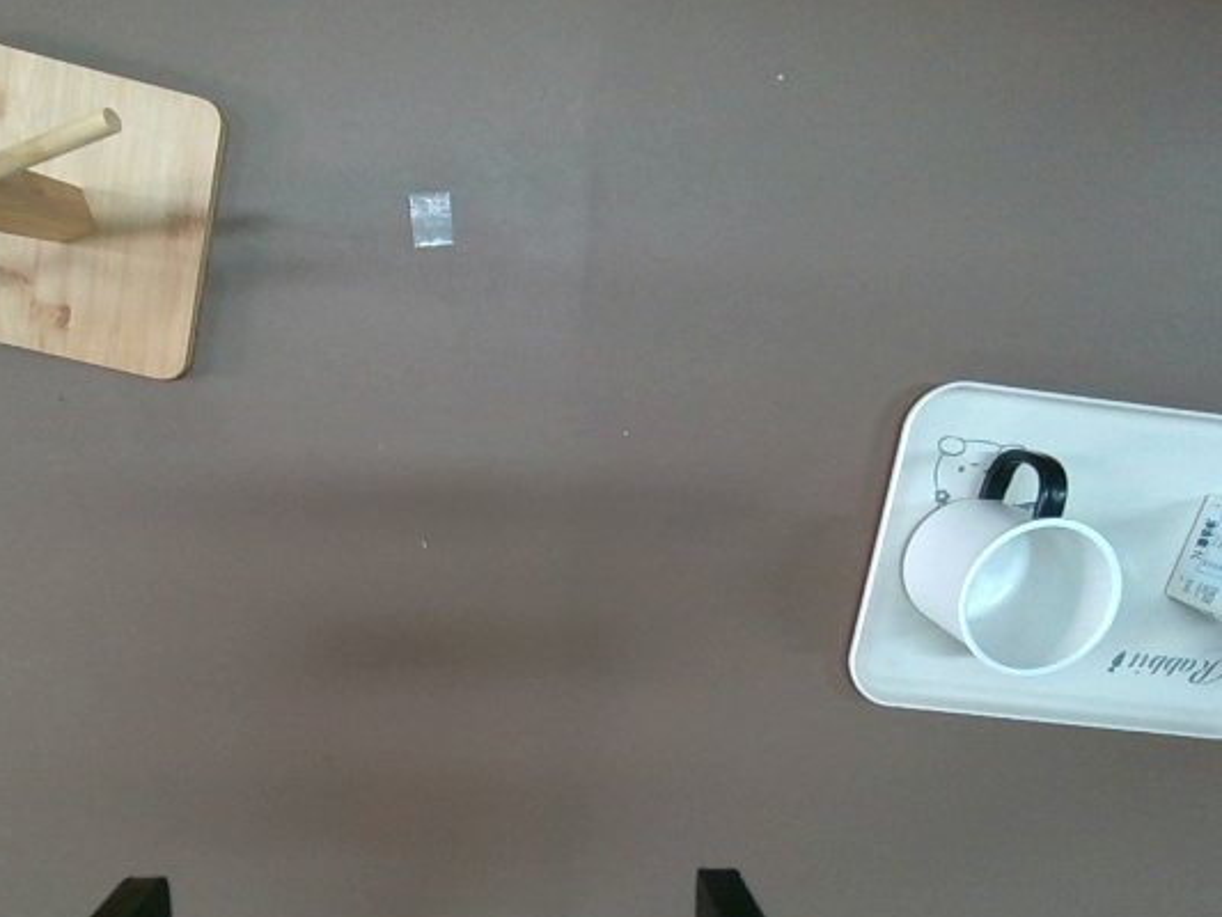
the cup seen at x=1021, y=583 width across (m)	0.11
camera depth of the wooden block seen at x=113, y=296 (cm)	53
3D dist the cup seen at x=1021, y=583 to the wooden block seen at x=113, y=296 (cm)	61
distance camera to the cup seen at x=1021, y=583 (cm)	59
